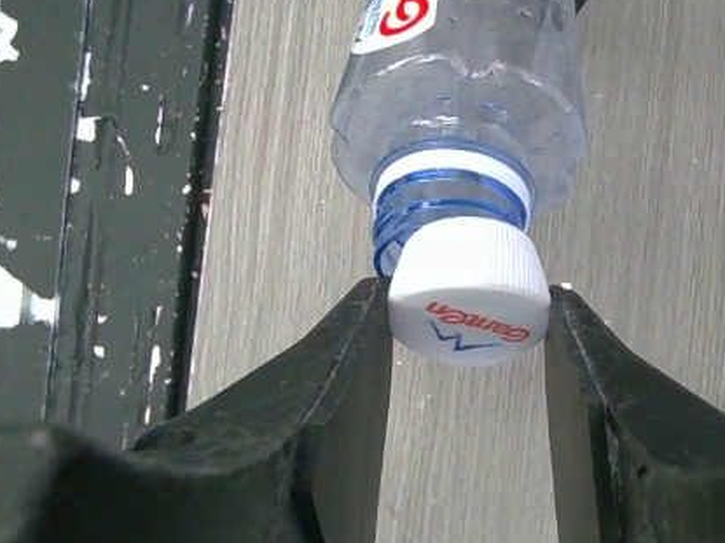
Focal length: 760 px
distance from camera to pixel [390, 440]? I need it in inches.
Pixel [390, 440] sits about 16.1 inches away.
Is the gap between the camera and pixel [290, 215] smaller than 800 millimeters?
Yes.
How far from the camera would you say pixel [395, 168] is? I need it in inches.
Depth: 5.7 inches.
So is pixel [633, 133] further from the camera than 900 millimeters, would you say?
No.
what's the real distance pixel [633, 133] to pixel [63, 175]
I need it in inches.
I'd say 11.6 inches.
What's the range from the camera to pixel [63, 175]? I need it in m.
It's about 0.409 meters away.
